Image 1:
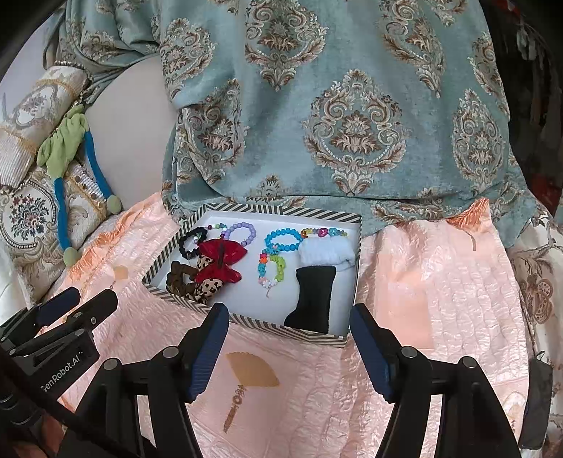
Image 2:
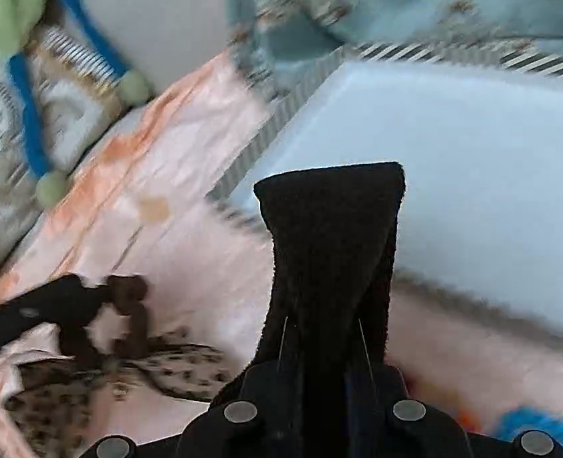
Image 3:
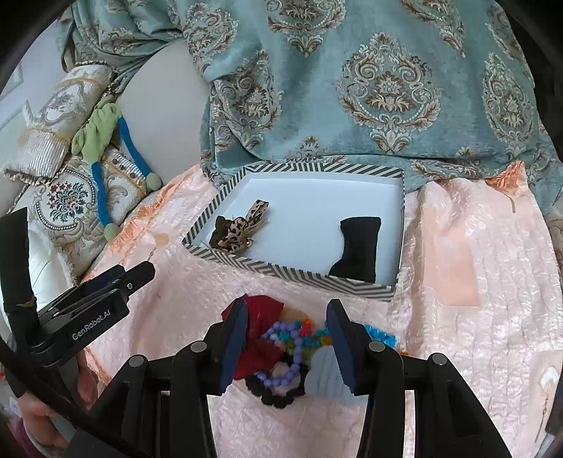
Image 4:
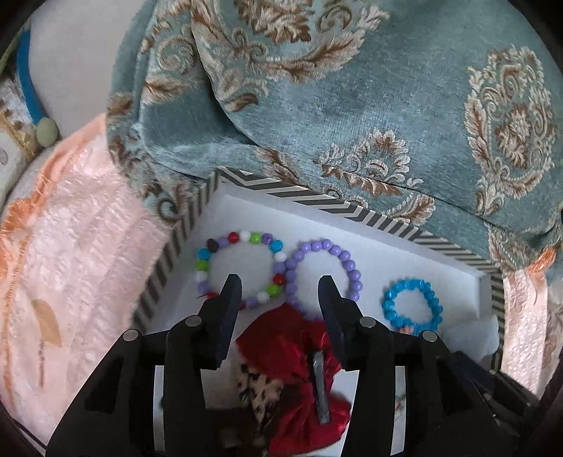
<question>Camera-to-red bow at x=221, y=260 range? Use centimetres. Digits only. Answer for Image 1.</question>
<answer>33.8</answer>
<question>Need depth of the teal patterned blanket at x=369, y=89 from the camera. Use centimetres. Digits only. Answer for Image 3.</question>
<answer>31.0</answer>
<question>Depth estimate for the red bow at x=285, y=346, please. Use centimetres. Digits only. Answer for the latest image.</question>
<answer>11.5</answer>
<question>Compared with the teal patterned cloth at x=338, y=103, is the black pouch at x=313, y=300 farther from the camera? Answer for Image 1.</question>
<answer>No</answer>
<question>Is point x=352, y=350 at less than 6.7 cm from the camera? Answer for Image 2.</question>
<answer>No</answer>
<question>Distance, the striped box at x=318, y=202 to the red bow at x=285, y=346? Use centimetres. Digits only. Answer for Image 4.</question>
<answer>10.9</answer>
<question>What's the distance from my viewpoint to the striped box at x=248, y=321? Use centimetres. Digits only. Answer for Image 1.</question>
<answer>25.0</answer>
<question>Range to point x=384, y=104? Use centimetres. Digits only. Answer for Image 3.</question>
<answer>31.7</answer>
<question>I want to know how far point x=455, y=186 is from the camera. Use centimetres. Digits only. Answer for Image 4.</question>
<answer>17.5</answer>
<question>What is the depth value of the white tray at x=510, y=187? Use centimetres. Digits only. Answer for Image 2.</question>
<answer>25.6</answer>
